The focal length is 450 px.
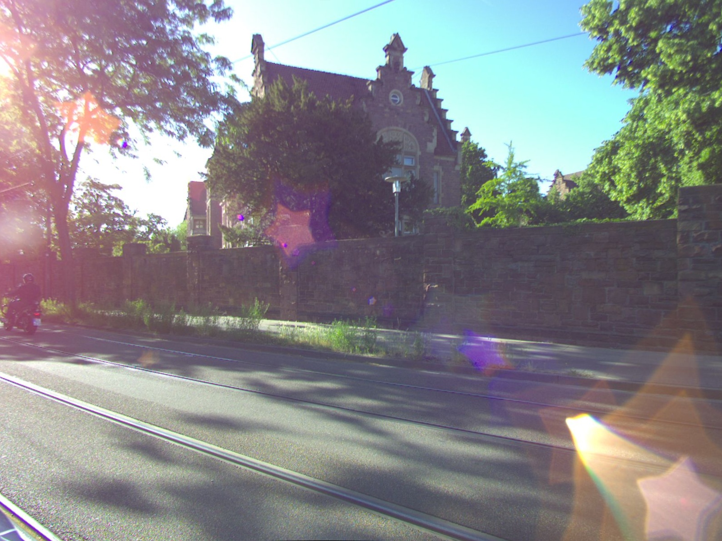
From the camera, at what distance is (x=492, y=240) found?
32.7ft

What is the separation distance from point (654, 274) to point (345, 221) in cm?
1325

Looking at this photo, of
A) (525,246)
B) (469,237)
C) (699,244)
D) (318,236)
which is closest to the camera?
(699,244)

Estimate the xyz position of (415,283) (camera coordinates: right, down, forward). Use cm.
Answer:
(131, 30, 1101)

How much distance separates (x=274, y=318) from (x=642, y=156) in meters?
12.8

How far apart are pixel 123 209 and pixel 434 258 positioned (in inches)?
1635

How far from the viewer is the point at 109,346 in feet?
33.2

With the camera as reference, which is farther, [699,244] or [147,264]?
[147,264]

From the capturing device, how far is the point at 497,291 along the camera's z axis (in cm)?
992

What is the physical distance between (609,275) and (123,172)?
63.3 feet

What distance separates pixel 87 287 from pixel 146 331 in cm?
1200

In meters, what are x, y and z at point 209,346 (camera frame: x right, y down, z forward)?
(-3.37, 1.64, 9.77)

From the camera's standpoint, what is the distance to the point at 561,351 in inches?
325

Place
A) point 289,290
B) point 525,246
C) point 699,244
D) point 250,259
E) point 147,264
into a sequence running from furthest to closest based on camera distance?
point 147,264
point 250,259
point 289,290
point 525,246
point 699,244

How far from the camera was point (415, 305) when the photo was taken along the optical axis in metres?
11.0

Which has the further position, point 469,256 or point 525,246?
point 469,256

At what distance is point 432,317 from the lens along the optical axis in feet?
35.1

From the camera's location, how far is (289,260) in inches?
522

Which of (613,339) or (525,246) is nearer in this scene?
(613,339)

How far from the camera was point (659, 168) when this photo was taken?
49.0ft

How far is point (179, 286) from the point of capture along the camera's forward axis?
16.5 m

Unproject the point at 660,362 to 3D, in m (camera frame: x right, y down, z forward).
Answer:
(4.55, 1.37, 7.24)

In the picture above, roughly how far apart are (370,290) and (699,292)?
659cm
